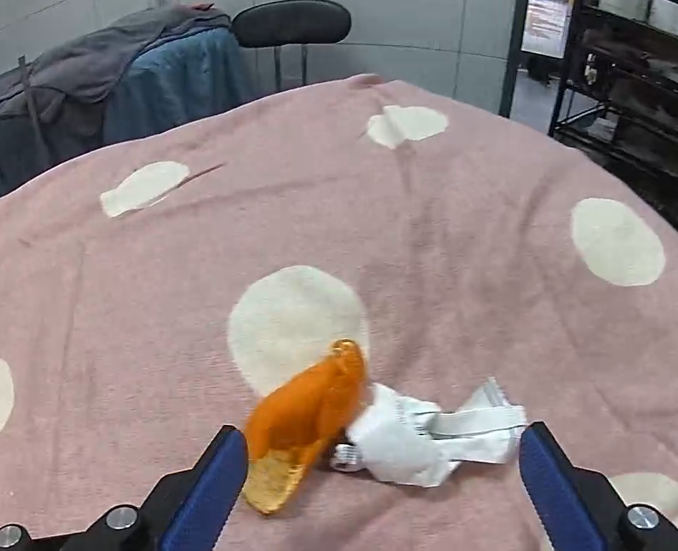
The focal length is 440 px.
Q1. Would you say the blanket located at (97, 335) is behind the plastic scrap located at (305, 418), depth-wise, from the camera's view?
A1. yes

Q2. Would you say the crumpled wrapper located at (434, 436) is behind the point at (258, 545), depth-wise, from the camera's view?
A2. yes

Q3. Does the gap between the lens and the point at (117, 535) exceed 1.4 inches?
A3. yes

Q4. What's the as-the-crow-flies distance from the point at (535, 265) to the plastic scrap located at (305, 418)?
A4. ~14.8 centimetres

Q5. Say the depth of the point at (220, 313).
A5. ~20.4 centimetres

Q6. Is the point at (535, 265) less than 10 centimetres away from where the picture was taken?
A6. no

